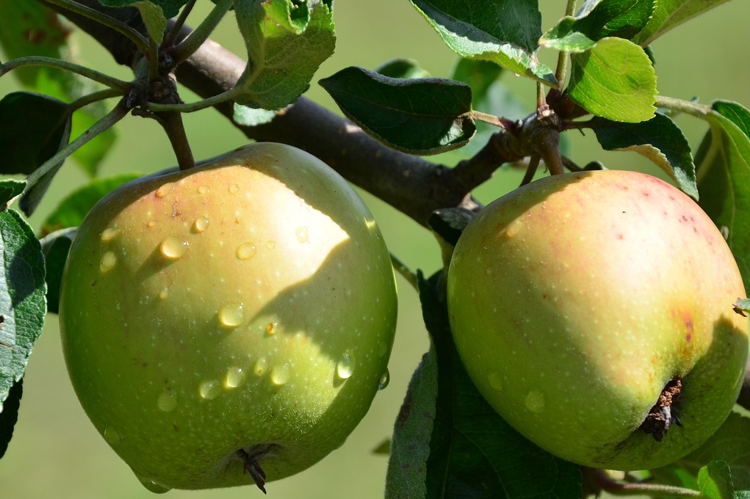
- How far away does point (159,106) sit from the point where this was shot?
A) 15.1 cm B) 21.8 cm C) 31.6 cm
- C
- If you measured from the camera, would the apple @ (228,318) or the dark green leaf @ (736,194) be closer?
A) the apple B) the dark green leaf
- A
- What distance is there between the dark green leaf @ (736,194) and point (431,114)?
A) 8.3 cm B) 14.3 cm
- A
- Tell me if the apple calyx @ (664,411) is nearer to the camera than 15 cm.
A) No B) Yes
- A
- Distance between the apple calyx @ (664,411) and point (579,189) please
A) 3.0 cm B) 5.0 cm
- B
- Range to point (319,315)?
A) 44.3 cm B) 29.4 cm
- B
